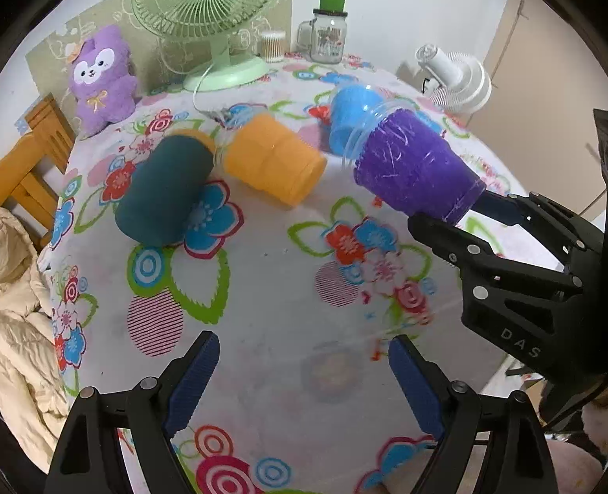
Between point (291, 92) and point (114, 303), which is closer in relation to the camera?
point (114, 303)

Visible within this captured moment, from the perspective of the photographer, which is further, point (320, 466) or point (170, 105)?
point (170, 105)

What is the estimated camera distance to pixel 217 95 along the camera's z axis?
0.335 m

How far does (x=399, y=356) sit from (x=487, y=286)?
52 mm

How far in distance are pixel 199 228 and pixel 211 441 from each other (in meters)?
0.182

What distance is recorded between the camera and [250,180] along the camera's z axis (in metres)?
0.197

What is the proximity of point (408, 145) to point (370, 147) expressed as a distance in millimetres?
23

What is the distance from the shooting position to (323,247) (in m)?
0.206

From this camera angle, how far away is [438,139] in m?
0.120

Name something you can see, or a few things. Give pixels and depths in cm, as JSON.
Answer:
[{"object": "dark green cup", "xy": [162, 191], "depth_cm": 17.1}, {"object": "orange cup", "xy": [272, 163], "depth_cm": 18.3}, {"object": "blue cup", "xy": [349, 116], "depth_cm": 22.2}, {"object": "purple cup", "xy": [414, 171], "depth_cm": 12.2}]

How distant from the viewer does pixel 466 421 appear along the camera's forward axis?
4.6cm

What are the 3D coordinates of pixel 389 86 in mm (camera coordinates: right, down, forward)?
(174, -333, 395)

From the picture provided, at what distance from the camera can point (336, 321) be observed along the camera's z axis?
6.94 inches

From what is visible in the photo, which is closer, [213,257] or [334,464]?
[334,464]

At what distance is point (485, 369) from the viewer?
6.19 inches

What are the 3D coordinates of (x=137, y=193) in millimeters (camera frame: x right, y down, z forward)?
(-135, -46, 160)

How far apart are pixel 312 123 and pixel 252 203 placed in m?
0.154

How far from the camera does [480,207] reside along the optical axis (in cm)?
14.0
